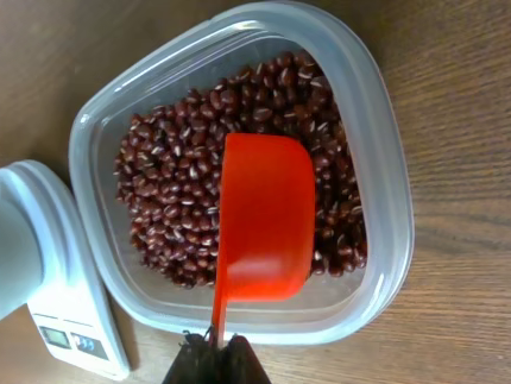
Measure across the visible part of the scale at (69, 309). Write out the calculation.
Real size ≈ 22.1 cm
Opposite edges: (17, 162), (95, 372)
Size in pixels = √((95 − 17)² + (372 − 162)²) = 224 px
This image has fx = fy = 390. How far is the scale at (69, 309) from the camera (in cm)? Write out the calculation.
Distance from the camera = focal length × real size / size in pixels = 390 × 22.1 / 224 = 38.5 cm
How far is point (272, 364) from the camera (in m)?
0.250
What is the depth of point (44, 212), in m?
0.327
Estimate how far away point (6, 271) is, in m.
0.313
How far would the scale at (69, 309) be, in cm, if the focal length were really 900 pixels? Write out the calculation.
Distance from the camera = focal length × real size / size in pixels = 900 × 22.1 / 224 = 88.8 cm
